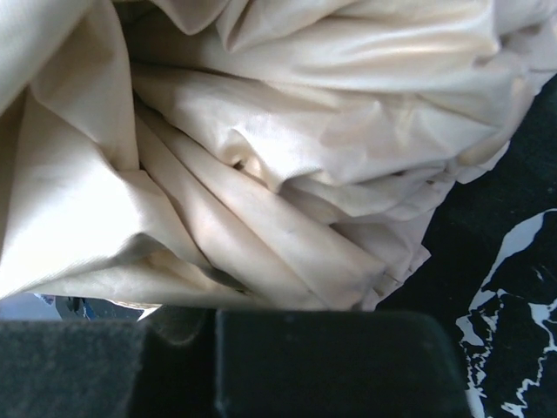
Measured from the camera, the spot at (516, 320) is 9 cm away.
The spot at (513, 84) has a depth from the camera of 7 cm.
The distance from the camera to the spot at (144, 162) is 8 cm.
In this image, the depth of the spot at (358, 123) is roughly 7 cm.
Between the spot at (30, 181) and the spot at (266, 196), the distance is 5 cm.
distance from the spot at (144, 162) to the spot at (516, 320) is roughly 9 cm
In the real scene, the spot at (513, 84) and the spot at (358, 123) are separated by 3 cm, point to point.
